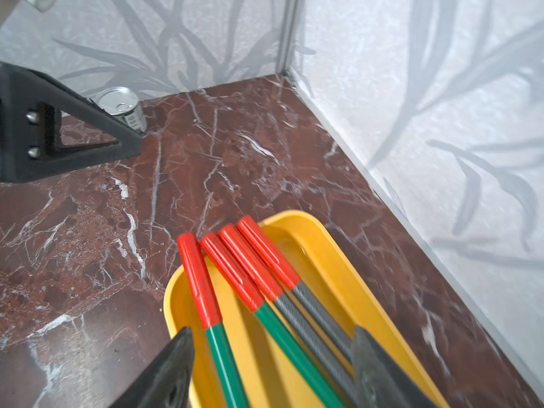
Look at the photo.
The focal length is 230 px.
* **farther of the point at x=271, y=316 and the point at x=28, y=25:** point at x=28, y=25
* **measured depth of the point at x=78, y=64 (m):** 0.47
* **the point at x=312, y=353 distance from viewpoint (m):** 0.29
